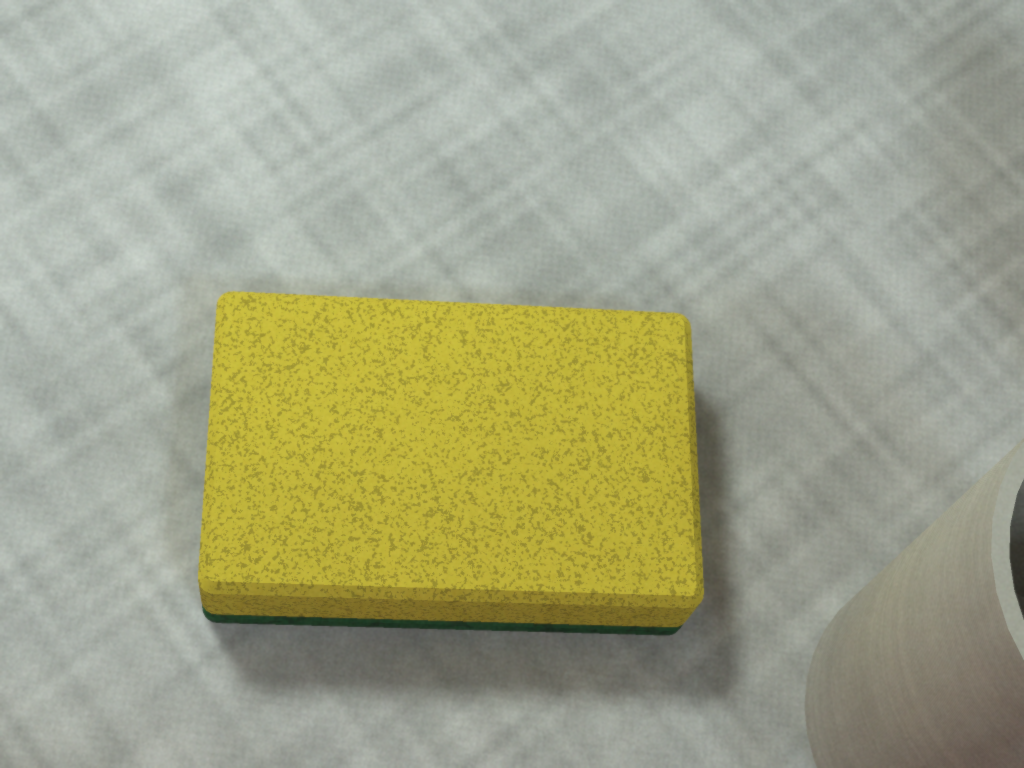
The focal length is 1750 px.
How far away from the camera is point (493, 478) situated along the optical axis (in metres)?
0.365

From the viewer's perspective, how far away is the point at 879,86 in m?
0.446

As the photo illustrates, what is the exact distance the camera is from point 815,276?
0.422 metres

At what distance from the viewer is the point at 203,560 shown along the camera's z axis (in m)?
0.352

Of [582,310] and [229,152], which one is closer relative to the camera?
[582,310]

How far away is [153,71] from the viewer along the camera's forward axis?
1.385 feet

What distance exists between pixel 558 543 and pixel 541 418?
1.09 inches

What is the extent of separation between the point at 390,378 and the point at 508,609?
55 millimetres

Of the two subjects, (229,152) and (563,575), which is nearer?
(563,575)

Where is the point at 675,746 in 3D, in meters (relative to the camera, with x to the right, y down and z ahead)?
(0.035, 0.077, 0.373)

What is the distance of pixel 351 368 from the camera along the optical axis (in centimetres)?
37.1

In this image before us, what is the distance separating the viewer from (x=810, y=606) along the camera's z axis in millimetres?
389

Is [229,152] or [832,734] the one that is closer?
[832,734]

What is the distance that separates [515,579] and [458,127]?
0.408ft

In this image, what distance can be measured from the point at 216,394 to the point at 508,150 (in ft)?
0.340

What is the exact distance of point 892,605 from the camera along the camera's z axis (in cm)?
32.8

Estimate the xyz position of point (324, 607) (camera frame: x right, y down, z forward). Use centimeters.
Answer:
(-3.9, 4.6, 36.0)

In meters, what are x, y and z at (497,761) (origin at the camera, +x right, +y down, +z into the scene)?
(-0.003, 0.079, 0.367)

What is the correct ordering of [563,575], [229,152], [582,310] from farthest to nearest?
[229,152] → [582,310] → [563,575]

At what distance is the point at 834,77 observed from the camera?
0.445 m

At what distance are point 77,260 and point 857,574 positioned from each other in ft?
0.626

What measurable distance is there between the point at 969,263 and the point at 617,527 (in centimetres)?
12.6

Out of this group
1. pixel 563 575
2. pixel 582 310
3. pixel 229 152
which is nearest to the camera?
pixel 563 575
